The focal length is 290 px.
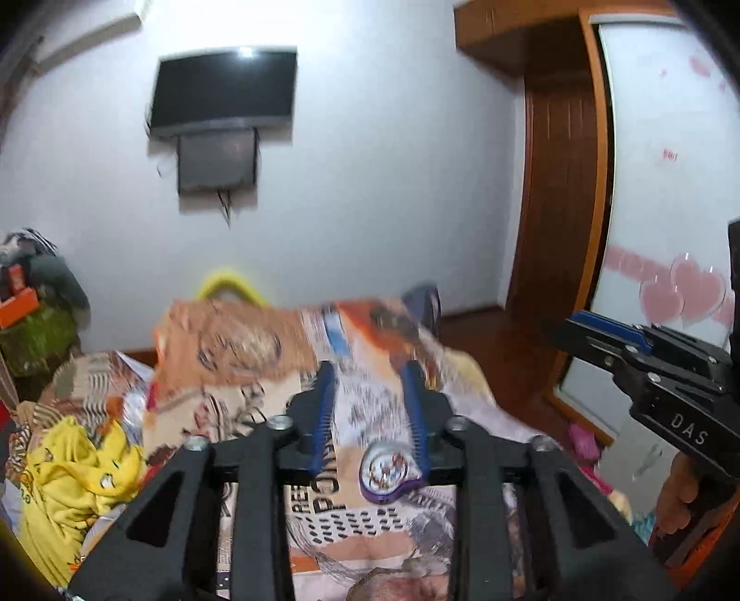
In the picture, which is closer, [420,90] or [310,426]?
[310,426]

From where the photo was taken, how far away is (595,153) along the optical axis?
1213mm

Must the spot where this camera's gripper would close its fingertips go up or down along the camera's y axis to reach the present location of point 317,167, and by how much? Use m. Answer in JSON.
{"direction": "up", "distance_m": 0.706}

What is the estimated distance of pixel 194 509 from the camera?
42mm

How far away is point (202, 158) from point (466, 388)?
1364mm

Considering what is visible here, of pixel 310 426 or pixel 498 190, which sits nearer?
pixel 310 426

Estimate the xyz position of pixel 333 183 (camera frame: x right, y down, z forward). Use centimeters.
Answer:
(-19.8, -60.3, 140.0)

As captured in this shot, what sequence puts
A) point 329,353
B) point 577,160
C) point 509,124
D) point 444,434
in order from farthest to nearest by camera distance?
point 509,124 → point 577,160 → point 329,353 → point 444,434

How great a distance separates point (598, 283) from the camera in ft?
3.134

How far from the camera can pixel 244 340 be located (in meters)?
0.648

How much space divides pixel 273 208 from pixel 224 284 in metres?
0.462

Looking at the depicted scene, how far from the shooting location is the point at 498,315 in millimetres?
2249

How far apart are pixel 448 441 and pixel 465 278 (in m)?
2.097

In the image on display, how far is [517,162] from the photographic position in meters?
1.851

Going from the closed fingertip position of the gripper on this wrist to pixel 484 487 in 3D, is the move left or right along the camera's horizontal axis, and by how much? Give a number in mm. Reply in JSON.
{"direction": "right", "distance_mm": 27}

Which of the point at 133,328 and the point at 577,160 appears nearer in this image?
the point at 133,328

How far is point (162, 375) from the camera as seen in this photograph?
517 mm

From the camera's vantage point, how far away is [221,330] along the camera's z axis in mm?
634

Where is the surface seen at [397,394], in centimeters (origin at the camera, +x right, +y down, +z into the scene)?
(5.2, 18.5, 52.3)

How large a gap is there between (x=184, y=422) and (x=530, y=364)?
1832 mm

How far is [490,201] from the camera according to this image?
6.216 ft

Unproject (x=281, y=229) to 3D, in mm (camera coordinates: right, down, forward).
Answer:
(-457, -354, 1380)

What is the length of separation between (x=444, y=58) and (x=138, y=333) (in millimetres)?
2517

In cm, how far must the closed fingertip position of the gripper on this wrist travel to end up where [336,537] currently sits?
27.0

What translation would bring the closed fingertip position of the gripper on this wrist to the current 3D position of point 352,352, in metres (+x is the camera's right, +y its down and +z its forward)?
(-0.049, 0.106, 0.604)

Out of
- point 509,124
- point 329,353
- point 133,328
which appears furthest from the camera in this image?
point 509,124

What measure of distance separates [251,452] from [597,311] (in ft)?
4.512
